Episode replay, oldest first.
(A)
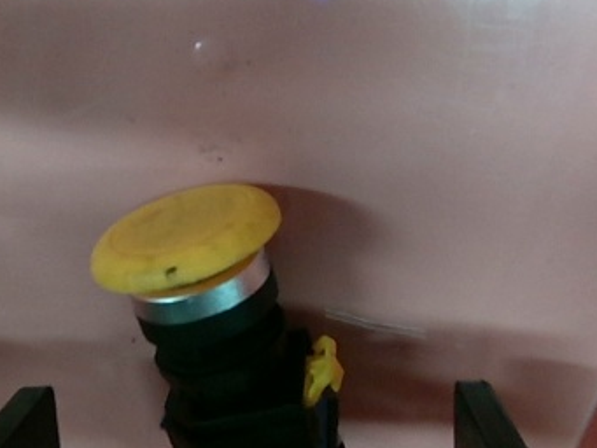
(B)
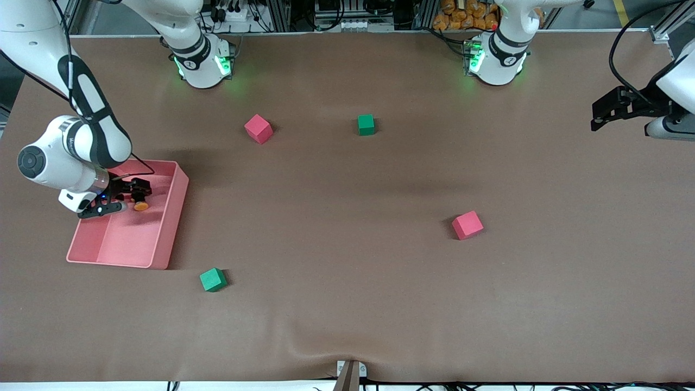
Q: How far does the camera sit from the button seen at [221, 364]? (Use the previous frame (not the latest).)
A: 13.6 centimetres
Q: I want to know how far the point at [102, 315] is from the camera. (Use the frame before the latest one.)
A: 16.5 centimetres
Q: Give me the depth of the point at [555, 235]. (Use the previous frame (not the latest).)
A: 14.7 centimetres
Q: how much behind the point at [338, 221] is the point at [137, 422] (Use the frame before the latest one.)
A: 2.3 centimetres
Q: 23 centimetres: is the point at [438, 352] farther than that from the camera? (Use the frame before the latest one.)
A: No
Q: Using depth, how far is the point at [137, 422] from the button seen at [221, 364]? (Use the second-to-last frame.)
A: 5.1 centimetres
